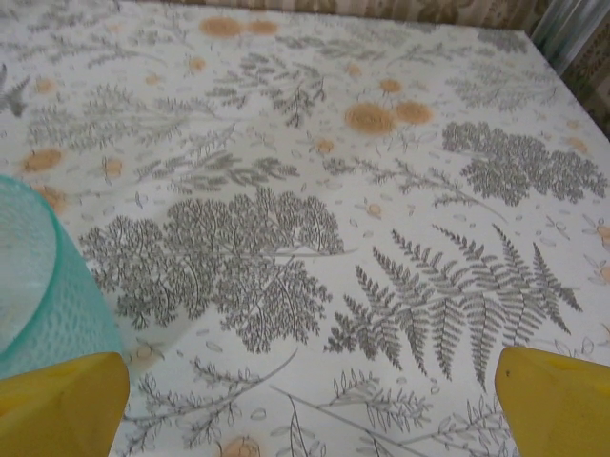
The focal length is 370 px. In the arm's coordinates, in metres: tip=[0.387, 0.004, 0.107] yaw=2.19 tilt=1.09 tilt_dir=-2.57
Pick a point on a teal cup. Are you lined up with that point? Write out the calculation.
Teal cup: at (55, 316)
Spot straight below the gripper: (290, 431)
Gap right in the picture ≈ -0.068 m
Gap up in the picture ≈ 0.014 m
Picture right, in the arm's axes = (cos(yaw), sin(yaw)) = (cos(2.19), sin(2.19)) = (-0.580, 0.814)
Picture up, in the arm's axes = (-sin(yaw), cos(yaw)) = (-0.814, -0.580)
Move = gap right × picture right + gap up × picture up = -0.068 × (-0.580, 0.814) + 0.014 × (-0.814, -0.580) = (0.028, -0.063) m
New position = tip + move = (0.387, 0.004) + (0.028, -0.063) = (0.415, -0.059) m
Distance to move = √(0.028² + (-0.063)²) = 0.069 m
Lined up (within 0.02 m)? 0.069 ≥ 0.02, so no
